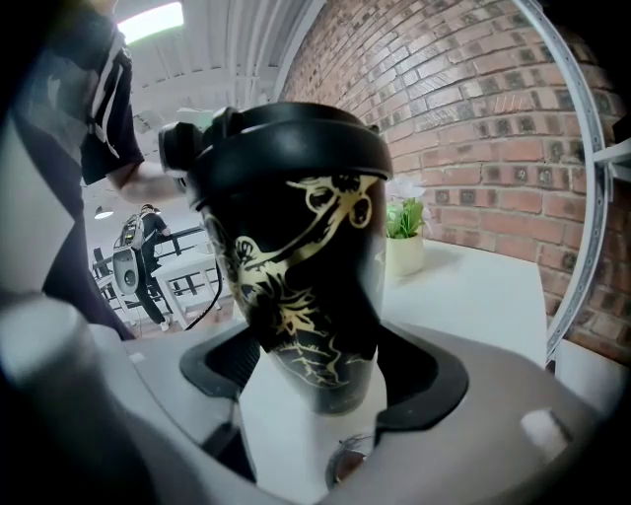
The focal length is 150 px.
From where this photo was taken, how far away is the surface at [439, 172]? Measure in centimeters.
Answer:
34.9 centimeters.
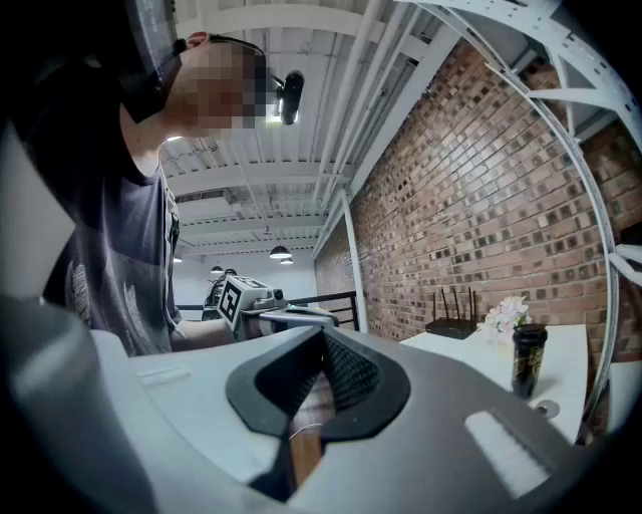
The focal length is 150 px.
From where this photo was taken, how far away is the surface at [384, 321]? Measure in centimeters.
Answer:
162.7 centimeters.
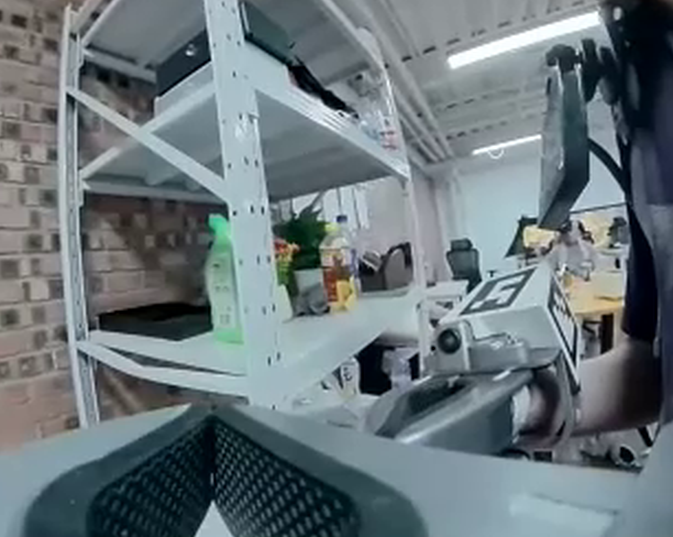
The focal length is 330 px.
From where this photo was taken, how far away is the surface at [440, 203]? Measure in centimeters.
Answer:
557.4 centimeters.
